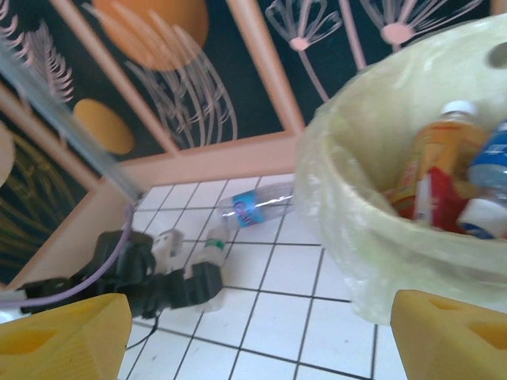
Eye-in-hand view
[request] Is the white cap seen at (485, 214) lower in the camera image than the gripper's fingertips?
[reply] no
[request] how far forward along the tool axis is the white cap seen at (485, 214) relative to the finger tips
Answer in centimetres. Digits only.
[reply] 12
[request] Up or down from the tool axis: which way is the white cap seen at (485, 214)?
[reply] down
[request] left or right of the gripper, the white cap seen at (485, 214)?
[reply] right
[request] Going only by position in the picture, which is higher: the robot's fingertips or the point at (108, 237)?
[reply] the point at (108, 237)
